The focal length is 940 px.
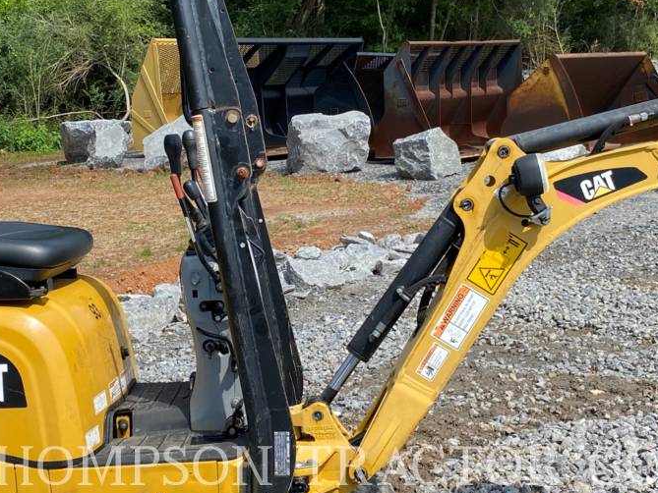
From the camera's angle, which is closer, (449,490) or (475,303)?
(475,303)

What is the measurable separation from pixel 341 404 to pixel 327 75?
11.6m

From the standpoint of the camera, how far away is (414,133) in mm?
15098

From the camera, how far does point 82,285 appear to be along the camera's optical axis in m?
3.17

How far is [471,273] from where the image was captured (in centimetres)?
300

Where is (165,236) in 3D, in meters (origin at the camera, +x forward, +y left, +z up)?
(10.21, 1.79, 0.11)

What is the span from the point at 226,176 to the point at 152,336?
4084 millimetres

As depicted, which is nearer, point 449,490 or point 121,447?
point 121,447

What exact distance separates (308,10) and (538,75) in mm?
12426

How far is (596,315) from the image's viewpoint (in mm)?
6686

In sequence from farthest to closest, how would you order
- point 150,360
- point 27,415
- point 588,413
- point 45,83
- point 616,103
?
1. point 45,83
2. point 616,103
3. point 150,360
4. point 588,413
5. point 27,415

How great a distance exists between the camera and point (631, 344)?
19.9 feet

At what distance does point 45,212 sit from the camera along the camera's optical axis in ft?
39.2

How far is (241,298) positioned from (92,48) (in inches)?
727

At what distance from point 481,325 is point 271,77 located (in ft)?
42.3

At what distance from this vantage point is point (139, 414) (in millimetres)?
3237

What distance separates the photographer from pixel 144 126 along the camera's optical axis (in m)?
16.0

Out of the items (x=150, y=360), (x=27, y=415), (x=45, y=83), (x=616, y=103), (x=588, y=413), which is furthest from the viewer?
(x=45, y=83)

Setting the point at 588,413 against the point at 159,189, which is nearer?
the point at 588,413

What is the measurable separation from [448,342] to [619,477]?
1.70 m

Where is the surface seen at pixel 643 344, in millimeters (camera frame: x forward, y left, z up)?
(6064, -2004, -622)

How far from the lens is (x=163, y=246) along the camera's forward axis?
9.64 m

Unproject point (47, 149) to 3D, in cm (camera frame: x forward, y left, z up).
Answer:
(1857, 564, 194)
